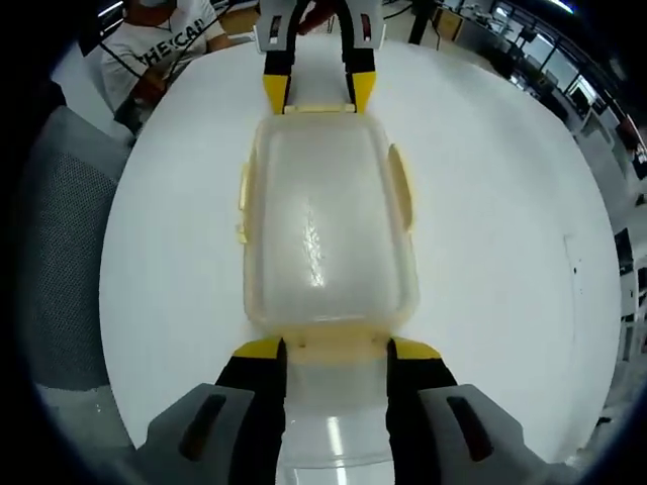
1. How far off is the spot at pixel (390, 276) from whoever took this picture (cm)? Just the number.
13.4
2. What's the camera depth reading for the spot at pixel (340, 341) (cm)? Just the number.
12.1
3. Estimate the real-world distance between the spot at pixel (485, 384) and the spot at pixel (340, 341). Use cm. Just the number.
13.3
